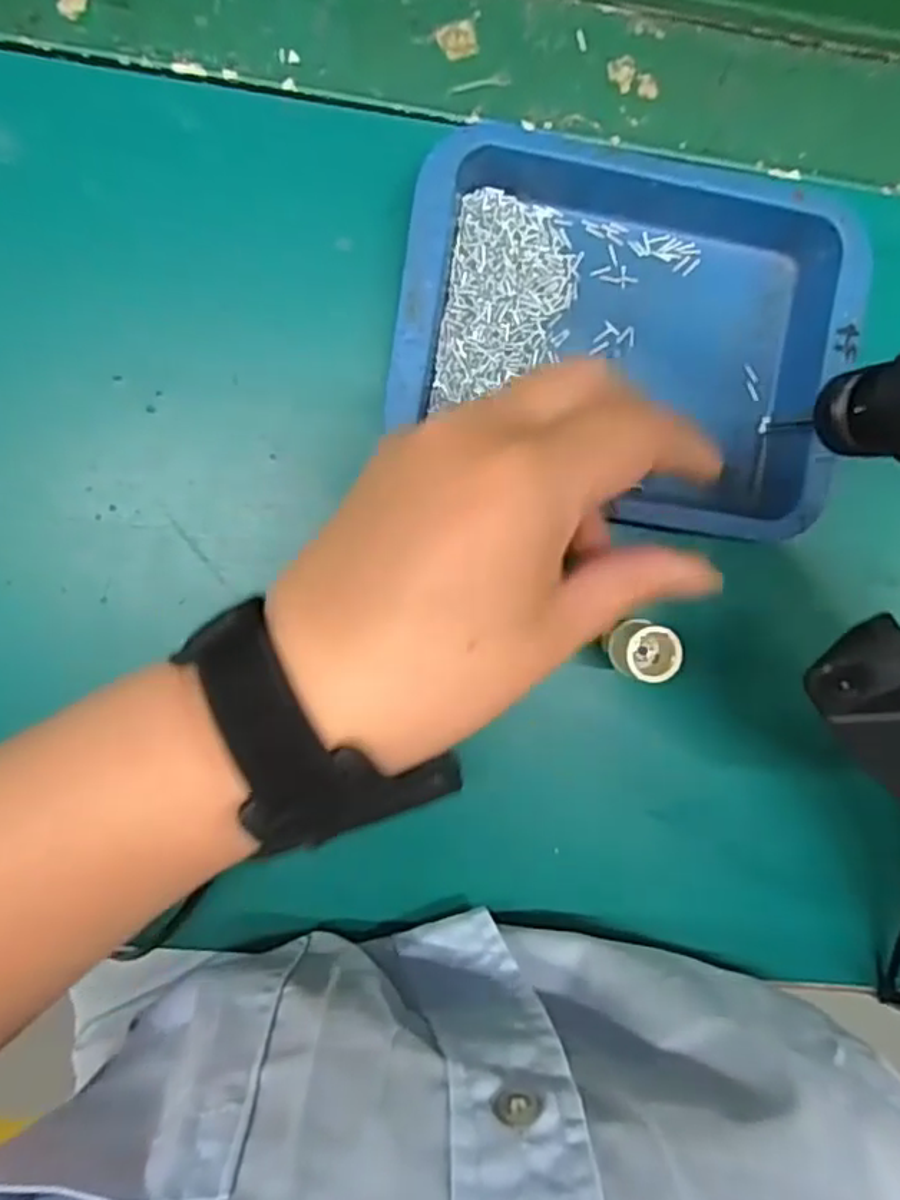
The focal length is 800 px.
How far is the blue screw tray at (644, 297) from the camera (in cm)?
28.0
